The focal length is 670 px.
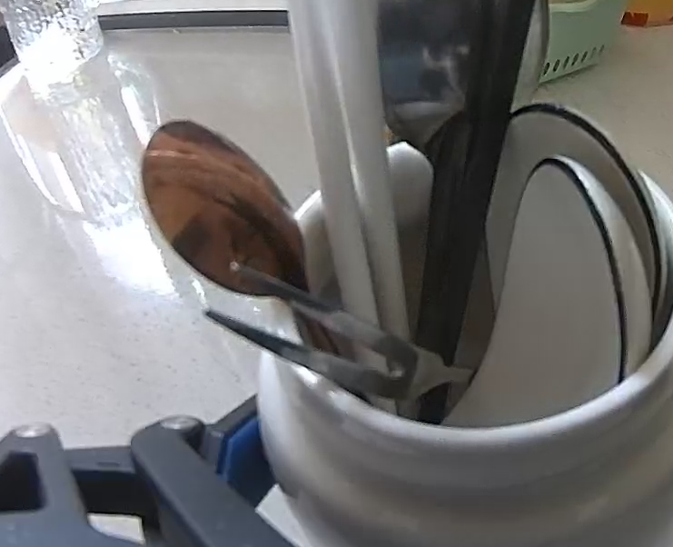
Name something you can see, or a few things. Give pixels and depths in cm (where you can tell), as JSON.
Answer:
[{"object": "round white ceramic holder", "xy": [480, 447], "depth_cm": 7.7}, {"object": "brown shiny spoon", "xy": [216, 203]}]

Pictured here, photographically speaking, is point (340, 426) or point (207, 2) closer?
point (340, 426)

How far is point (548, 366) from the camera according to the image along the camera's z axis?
0.094 m

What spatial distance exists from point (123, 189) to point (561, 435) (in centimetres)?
32.6

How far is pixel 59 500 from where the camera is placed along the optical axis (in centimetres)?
7.4

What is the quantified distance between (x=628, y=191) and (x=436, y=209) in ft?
0.092

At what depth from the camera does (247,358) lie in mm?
259

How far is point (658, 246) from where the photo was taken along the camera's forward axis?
8.7cm

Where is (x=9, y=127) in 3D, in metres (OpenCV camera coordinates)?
(-0.249, -0.101, 0.451)

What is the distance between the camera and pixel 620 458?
0.260ft

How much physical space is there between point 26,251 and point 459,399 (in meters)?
0.304

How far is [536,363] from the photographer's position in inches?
3.77

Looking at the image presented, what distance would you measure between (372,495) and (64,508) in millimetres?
40

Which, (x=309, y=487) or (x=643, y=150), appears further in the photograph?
(x=643, y=150)

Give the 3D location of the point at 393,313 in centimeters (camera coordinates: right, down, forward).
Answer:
(0.8, 0.6, 9.5)

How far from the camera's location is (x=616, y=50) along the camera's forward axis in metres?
0.371

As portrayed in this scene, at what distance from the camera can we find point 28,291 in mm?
315
